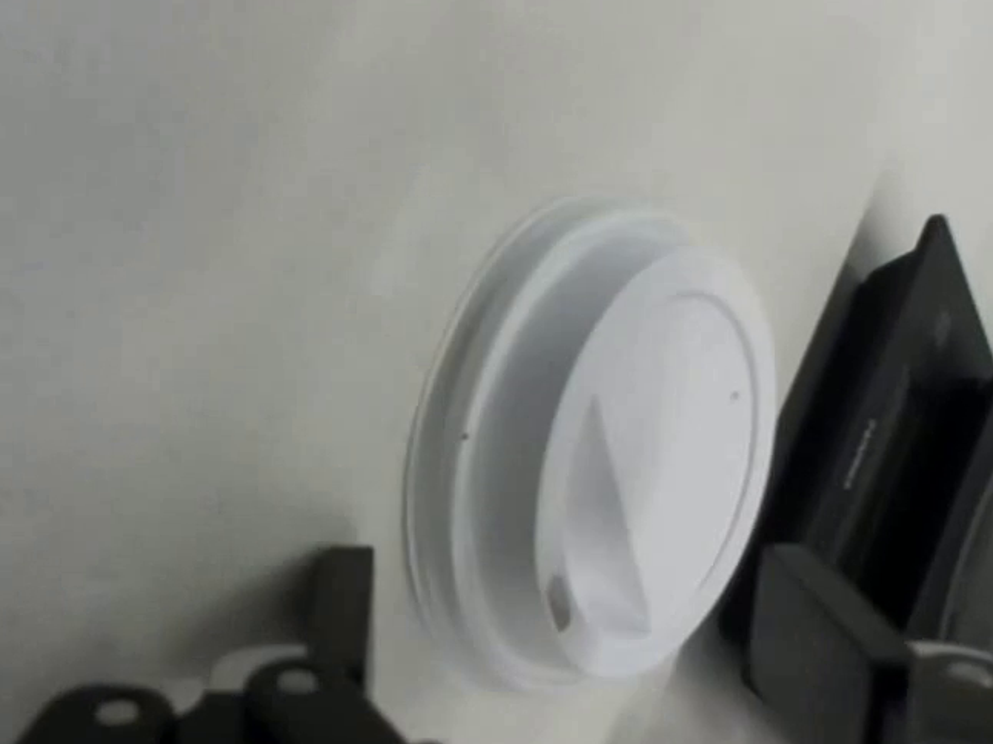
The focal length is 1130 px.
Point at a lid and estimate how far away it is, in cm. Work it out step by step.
Position in the image: (592, 434)
Edges: (548, 687), (633, 209)
Size in the image = sqrt((633 - 548)**2 + (687 - 209)**2) = 485 px
True size ~ 8.4 cm
Depth = focal length * true size / size in the image = 1130 * 8.4 / 485 = 19.6 cm
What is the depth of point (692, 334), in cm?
19.6
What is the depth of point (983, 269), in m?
0.34
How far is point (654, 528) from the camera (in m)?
0.20
